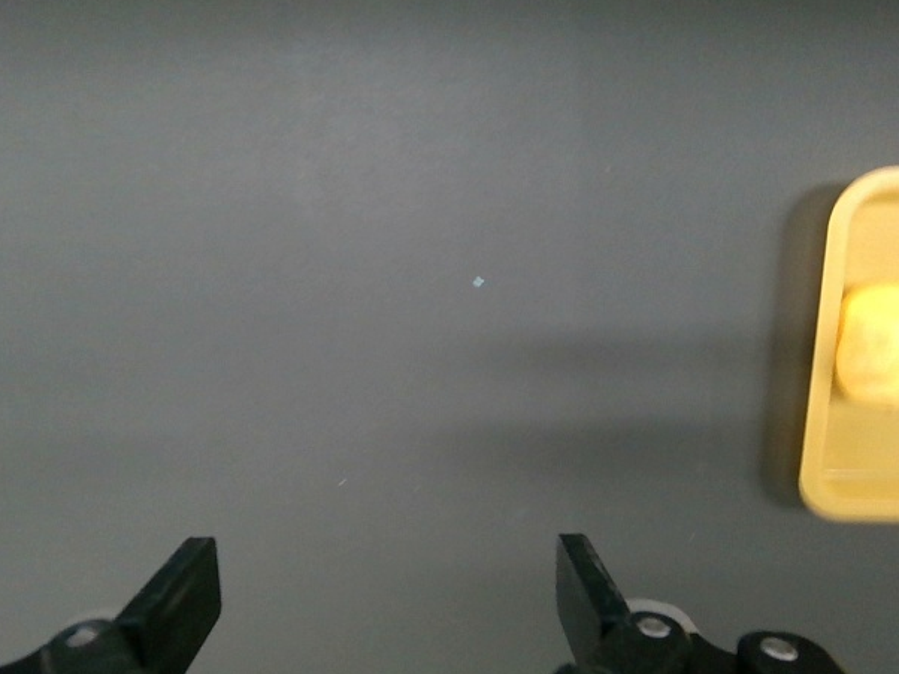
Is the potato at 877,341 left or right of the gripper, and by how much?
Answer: I need to move sideways to line up with the potato at 877,341, and the move is 0.324 metres to the right.
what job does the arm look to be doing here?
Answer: probably pick-and-place with the yellow tray
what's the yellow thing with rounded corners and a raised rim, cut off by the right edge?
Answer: a shallow tray
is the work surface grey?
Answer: yes, it's grey
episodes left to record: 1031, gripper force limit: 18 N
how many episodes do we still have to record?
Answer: 1031 episodes
